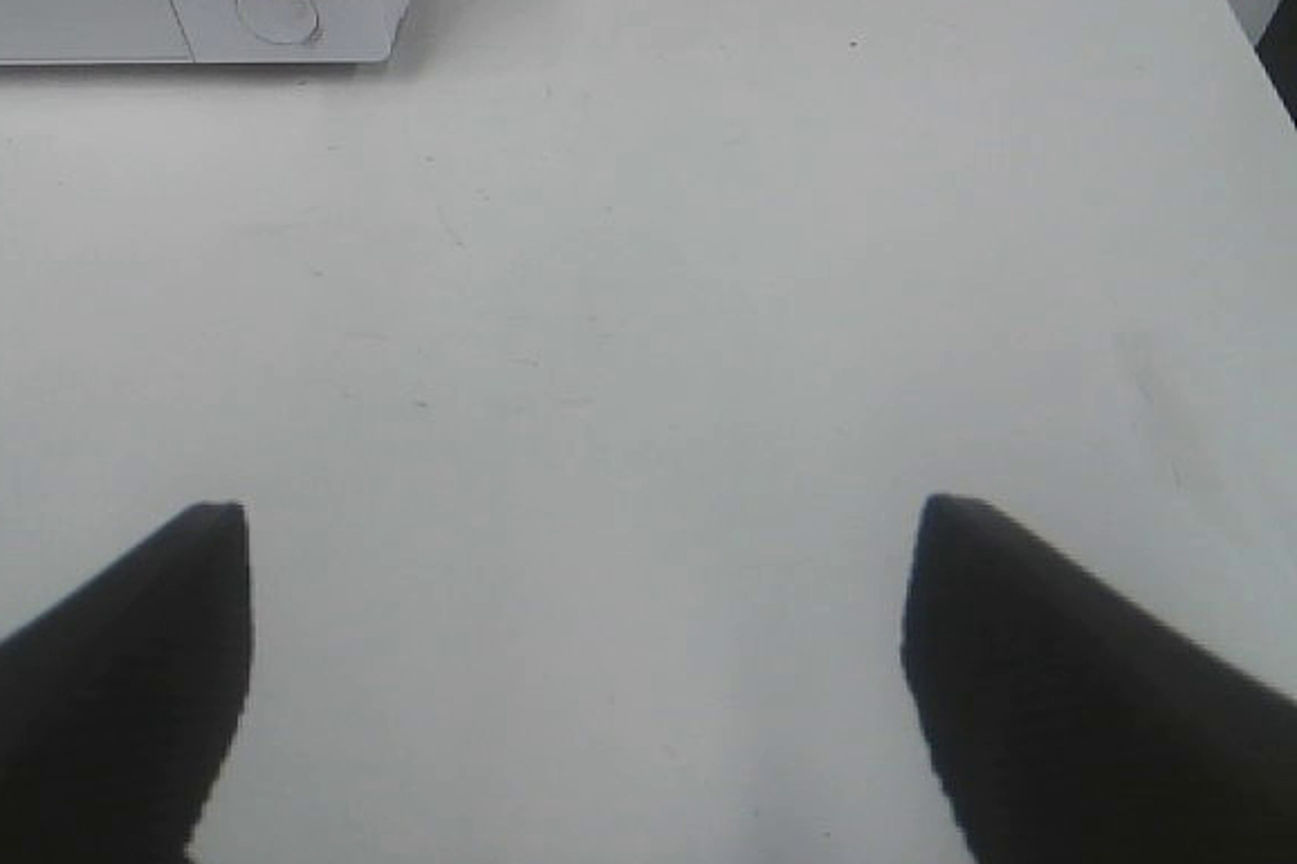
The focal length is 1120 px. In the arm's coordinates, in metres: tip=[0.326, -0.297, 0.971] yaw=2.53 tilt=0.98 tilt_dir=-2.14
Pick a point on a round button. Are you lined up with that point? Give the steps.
Round button: at (277, 12)
Where the gripper would land if lowered vertically: below the image
Offset right in the image ≈ -0.141 m
Offset up in the image ≈ 0.347 m
Image right, in the arm's axes = (cos(yaw), sin(yaw)) = (cos(2.53), sin(2.53)) = (-0.819, 0.574)
Image up, in the arm's axes = (-sin(yaw), cos(yaw)) = (-0.574, -0.819)
Move = offset right × image right + offset up × image up = -0.141 × (-0.819, 0.574) + 0.347 × (-0.574, -0.819) = (-0.084, -0.365) m
New position = tip + move = (0.326, -0.297) + (-0.084, -0.365) = (0.242, -0.662) m
Distance to move = √((-0.084)² + (-0.365)²) = 0.375 m
Lined up (within 0.02 m)? 0.375 ≥ 0.02, so no
